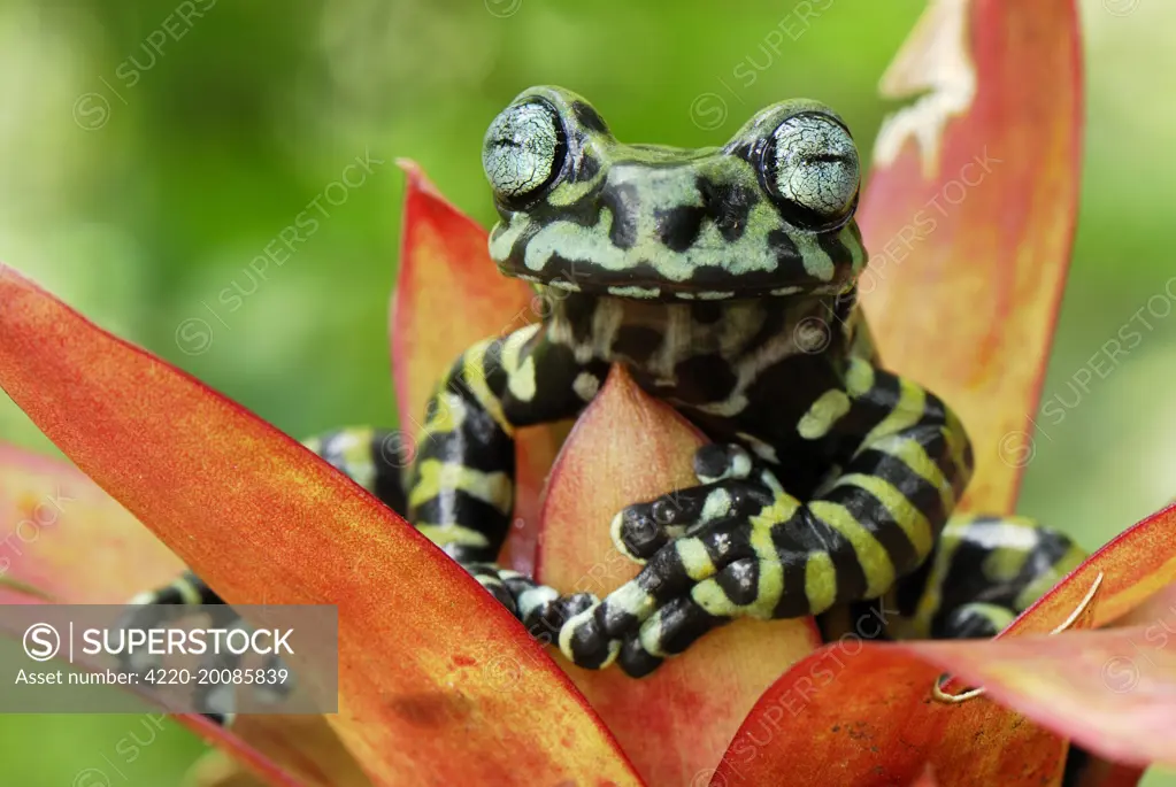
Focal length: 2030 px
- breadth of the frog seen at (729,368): 2.9 centimeters
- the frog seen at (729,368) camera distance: 9.4 centimeters
